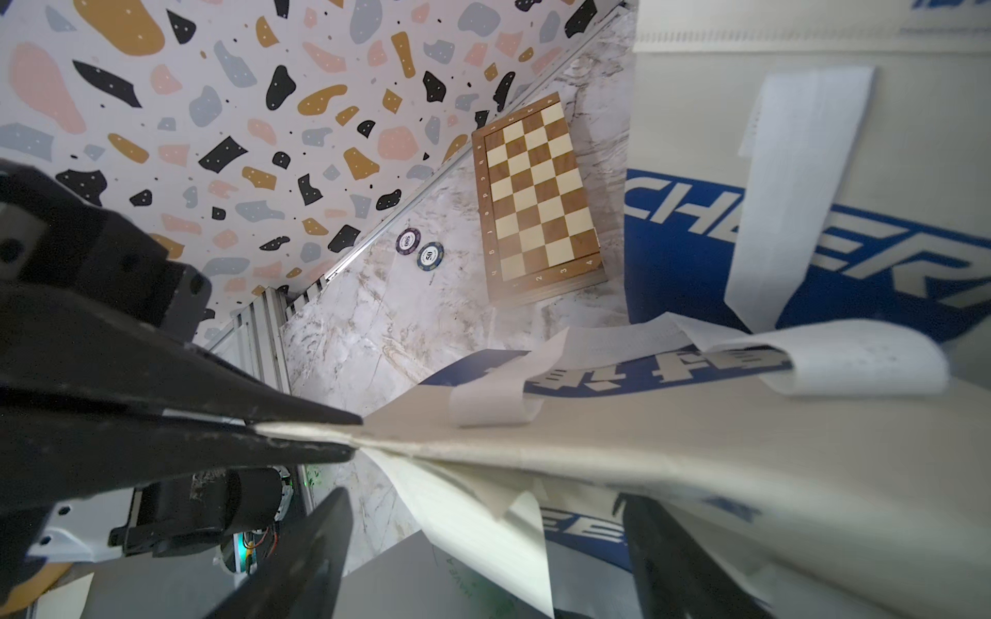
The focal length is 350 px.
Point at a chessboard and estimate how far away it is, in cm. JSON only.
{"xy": [541, 192], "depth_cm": 38.4}
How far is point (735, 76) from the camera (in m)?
0.117
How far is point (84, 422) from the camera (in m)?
0.076
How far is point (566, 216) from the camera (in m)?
0.359
